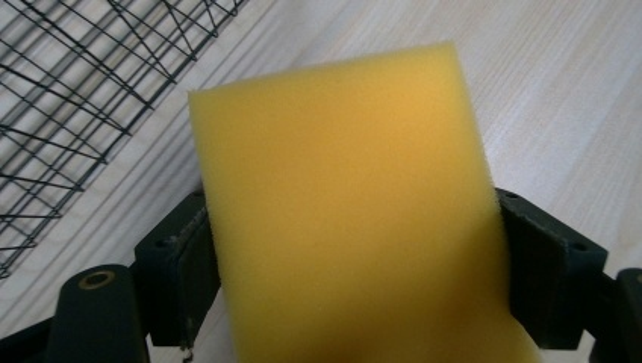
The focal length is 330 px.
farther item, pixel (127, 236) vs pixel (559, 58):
pixel (559, 58)
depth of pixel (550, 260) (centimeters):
6.9
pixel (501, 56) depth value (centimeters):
14.7
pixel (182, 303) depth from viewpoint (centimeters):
6.7
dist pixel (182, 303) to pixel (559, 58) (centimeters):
18.0
